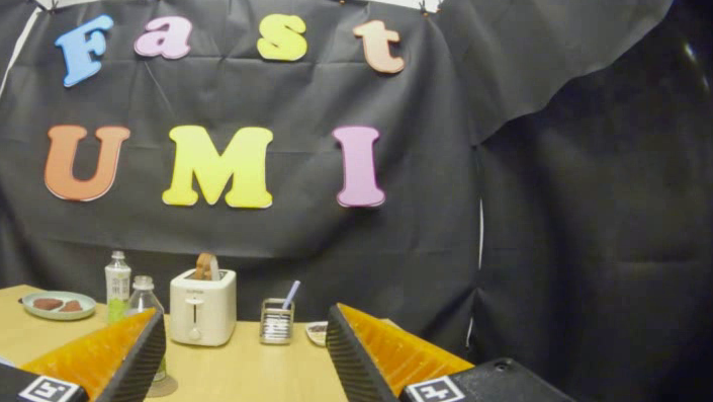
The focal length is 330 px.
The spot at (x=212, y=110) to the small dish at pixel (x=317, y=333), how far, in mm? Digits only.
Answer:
774
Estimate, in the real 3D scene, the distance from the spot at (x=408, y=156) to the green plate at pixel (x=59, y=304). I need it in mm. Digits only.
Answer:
1094
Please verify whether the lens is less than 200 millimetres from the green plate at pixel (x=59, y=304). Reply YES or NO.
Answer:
NO.
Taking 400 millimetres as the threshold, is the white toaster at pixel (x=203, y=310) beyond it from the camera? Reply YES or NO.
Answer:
YES.
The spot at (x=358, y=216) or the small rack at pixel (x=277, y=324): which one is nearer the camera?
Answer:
small rack at pixel (x=277, y=324)
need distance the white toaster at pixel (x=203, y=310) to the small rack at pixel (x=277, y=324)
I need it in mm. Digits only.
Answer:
152
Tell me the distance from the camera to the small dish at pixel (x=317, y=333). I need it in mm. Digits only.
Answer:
635
